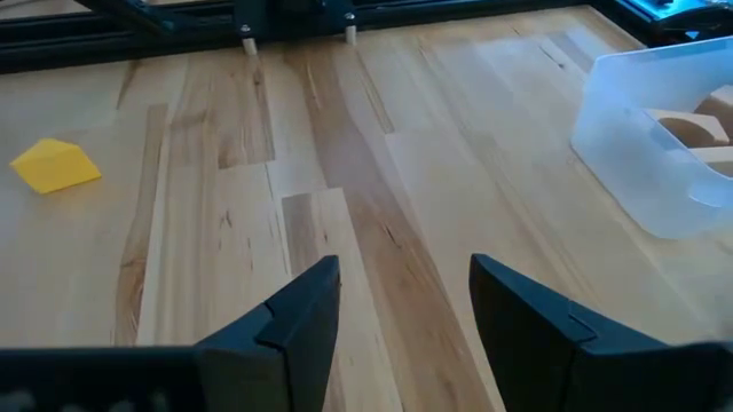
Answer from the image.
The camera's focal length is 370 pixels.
[request] How about the yellow block, does it exceed 1.8 centimetres across?
[reply] Yes
[request] From where this photo was taken, how far away is the yellow block? Write numbers in words.
[reply] Twenty-five centimetres
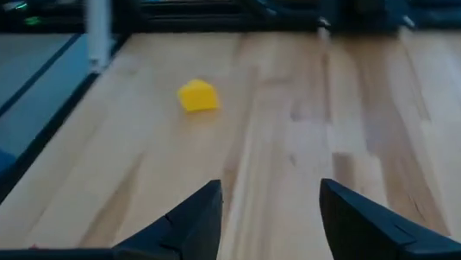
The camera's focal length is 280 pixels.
[request] From where this photo was taken, how far away is the yellow block? Write numbers in words.
[reply] Thirty-one centimetres
